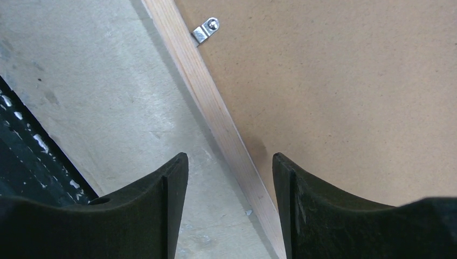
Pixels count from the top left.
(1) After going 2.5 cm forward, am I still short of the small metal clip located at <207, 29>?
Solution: Yes
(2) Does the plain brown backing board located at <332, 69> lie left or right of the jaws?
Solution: Right, that's it.
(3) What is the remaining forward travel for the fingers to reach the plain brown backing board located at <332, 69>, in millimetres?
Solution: I'd say 43 mm.
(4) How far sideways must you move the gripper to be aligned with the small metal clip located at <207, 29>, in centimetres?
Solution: Close to 1.3 cm to the left.
